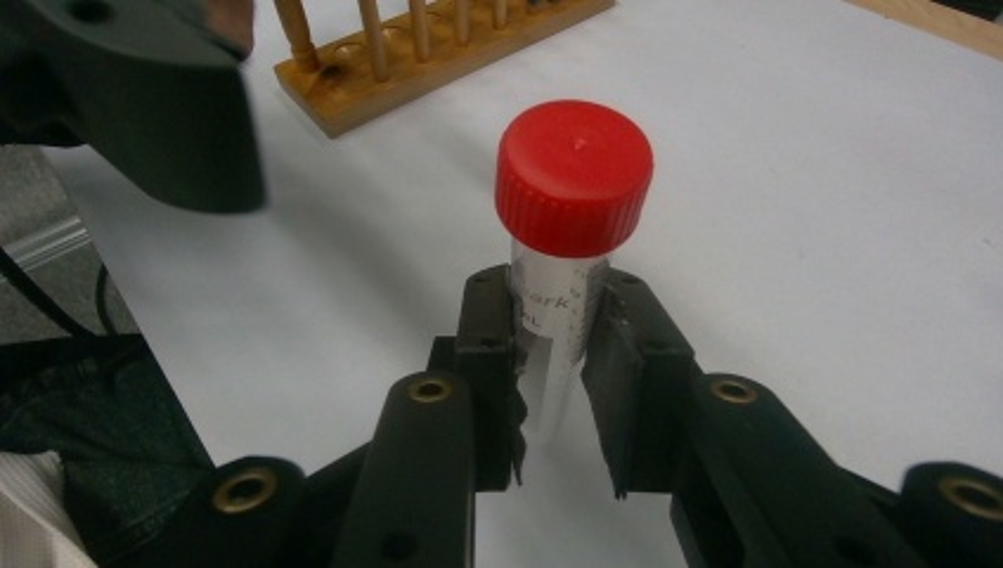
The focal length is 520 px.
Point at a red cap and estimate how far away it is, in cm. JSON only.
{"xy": [576, 162], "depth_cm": 6.8}
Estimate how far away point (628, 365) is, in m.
0.077
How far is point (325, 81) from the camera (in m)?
0.307
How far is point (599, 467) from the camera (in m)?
0.192
